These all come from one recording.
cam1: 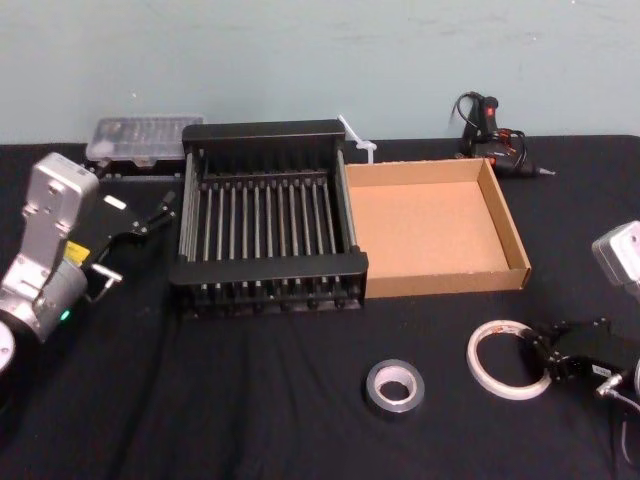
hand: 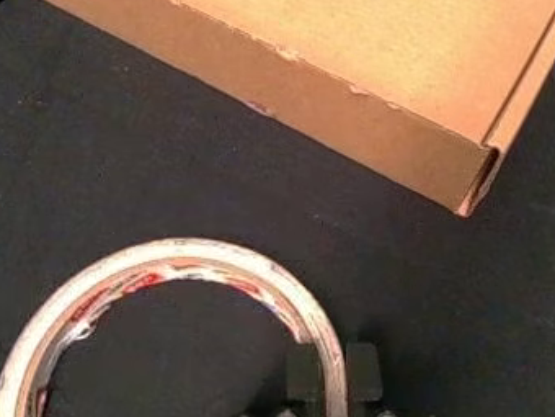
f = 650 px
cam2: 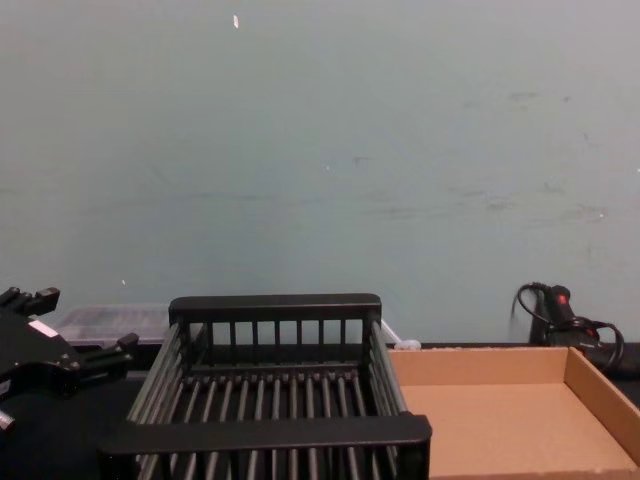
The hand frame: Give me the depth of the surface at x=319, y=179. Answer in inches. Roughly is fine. 8 in.
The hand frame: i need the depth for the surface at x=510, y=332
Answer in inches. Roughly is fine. 7 in.
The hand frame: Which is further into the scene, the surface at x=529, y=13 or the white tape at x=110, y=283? The surface at x=529, y=13.
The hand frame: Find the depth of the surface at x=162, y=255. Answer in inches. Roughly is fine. 8 in.
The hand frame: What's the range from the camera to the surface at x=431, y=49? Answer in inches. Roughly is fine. 9 in.
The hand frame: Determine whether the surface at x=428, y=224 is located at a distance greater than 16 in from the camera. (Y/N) N.
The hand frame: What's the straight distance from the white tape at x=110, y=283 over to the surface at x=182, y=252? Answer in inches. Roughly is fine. 1 in.
